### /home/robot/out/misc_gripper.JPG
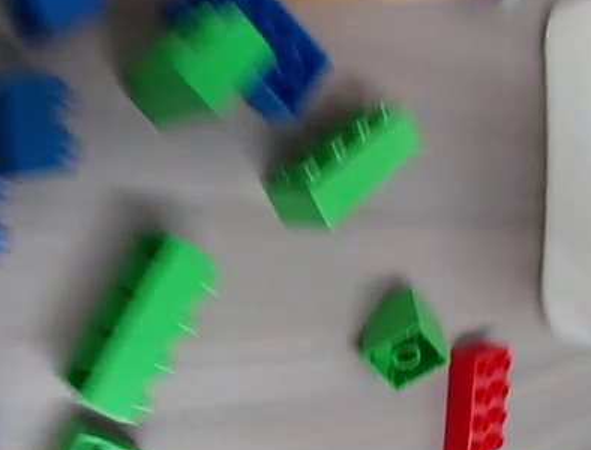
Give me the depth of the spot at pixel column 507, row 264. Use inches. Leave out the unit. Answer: 14.5
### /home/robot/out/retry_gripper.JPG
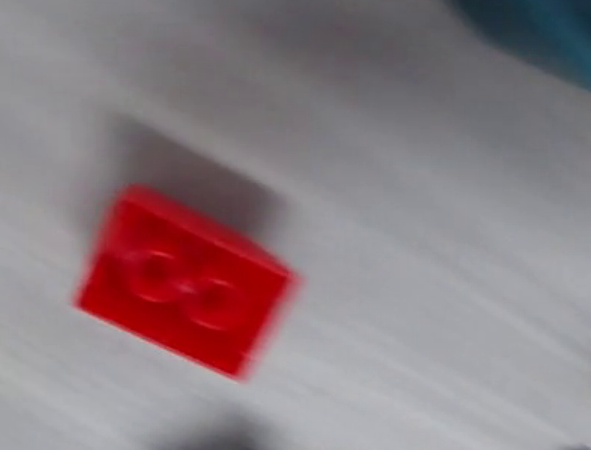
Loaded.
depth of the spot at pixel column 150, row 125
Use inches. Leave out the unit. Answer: 6.5
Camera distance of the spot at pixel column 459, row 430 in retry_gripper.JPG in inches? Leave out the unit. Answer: 7.9
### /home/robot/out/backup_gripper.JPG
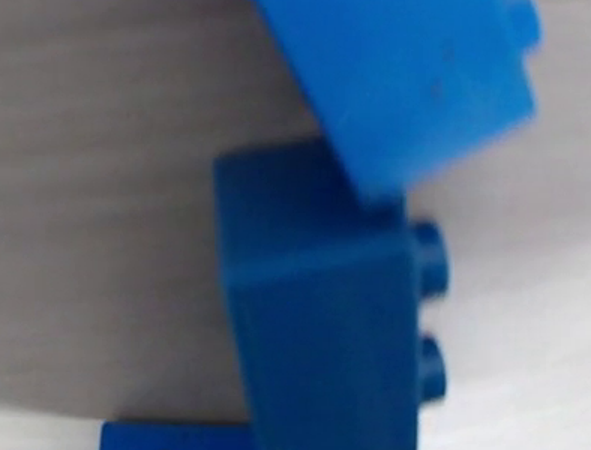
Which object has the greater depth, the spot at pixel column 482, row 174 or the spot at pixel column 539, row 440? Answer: spot at pixel column 539, row 440
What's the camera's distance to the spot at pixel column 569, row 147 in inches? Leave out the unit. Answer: 3.6
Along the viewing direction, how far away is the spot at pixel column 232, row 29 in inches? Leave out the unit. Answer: 3.1
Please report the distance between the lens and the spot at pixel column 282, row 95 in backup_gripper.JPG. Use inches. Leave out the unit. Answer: 3.2
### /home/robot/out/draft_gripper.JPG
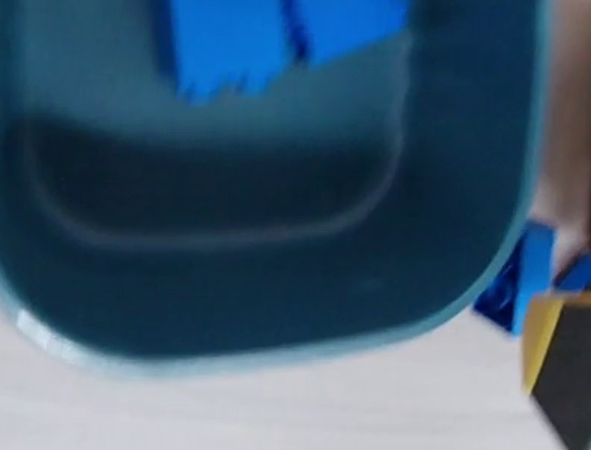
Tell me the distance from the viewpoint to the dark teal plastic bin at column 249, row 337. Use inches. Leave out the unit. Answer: 6.6
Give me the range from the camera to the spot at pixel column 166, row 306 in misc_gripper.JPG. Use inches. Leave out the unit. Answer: 8.0
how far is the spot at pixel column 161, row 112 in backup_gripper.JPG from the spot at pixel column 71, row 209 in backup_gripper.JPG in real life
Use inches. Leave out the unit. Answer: 0.8
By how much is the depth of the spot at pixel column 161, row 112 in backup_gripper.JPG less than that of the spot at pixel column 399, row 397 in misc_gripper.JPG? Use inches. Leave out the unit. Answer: 9.2
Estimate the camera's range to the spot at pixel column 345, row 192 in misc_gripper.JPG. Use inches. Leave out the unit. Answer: 9.7
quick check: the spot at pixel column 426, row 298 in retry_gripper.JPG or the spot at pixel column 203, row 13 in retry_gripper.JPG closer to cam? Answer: spot at pixel column 203, row 13 in retry_gripper.JPG
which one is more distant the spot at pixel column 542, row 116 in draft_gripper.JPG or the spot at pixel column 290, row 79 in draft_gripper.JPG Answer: spot at pixel column 290, row 79 in draft_gripper.JPG
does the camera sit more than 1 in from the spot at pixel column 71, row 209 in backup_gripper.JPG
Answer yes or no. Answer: Yes.
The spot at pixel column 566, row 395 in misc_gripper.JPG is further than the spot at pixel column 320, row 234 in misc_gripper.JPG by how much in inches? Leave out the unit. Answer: 5.8
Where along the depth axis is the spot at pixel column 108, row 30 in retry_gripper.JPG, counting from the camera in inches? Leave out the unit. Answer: 6.2
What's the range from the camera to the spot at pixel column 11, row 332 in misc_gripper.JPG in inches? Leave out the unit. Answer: 7.9
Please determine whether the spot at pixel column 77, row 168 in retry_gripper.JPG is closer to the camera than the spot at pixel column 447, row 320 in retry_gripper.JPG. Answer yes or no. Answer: Yes.
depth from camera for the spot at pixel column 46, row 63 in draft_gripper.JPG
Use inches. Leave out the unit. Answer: 6.9
